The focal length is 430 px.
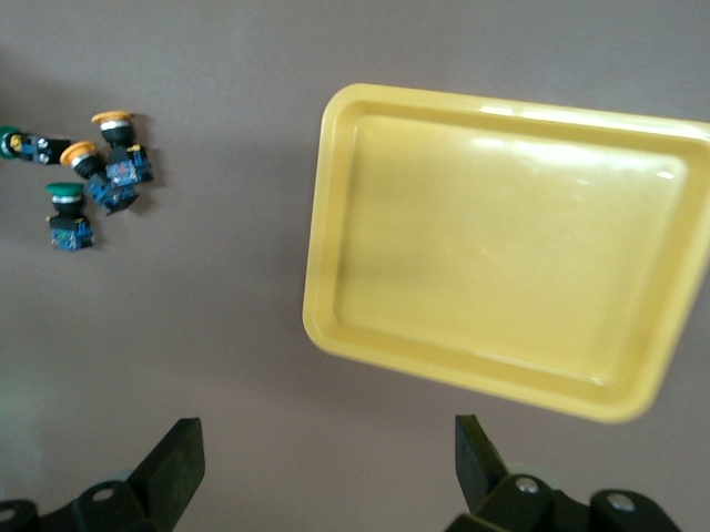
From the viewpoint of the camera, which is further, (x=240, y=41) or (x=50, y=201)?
(x=50, y=201)

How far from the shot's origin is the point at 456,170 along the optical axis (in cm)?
39.5

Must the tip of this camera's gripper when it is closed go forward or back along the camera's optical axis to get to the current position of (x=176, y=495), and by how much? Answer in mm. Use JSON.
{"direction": "back", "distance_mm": 37}

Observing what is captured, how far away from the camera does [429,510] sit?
499 millimetres

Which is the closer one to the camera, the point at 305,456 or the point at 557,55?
the point at 557,55

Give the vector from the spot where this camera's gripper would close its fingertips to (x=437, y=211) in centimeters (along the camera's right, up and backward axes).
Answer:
(8.7, 11.4, -24.6)

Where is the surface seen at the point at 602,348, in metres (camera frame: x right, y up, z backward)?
(0.231, -0.076, -0.401)

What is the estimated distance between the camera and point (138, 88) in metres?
0.463

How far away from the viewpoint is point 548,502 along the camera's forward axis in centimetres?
9.8

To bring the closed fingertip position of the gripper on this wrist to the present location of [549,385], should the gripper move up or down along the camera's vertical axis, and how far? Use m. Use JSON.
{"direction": "down", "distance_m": 0.053}

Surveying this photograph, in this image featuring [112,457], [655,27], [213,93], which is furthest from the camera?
[112,457]

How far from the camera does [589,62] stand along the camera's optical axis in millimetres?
345

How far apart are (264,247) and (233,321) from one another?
0.342ft

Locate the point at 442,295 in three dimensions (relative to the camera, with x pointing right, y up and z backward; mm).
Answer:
(84, -28, -430)

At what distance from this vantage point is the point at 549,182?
0.376 m

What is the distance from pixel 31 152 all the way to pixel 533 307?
1.867ft

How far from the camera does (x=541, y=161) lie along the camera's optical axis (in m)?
0.373

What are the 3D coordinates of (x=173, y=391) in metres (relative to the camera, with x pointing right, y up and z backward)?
(-0.243, -0.164, -0.563)

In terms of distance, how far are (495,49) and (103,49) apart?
410mm

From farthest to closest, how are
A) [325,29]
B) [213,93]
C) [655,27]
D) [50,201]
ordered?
[50,201] → [213,93] → [325,29] → [655,27]

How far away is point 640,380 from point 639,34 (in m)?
0.288

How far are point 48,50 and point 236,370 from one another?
42.7 centimetres

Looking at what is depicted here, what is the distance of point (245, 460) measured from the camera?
0.559 m

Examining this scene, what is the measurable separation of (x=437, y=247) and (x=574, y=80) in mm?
182

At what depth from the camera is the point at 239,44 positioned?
0.420 m

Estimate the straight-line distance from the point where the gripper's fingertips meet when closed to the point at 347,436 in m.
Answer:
0.368

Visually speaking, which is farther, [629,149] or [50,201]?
[50,201]
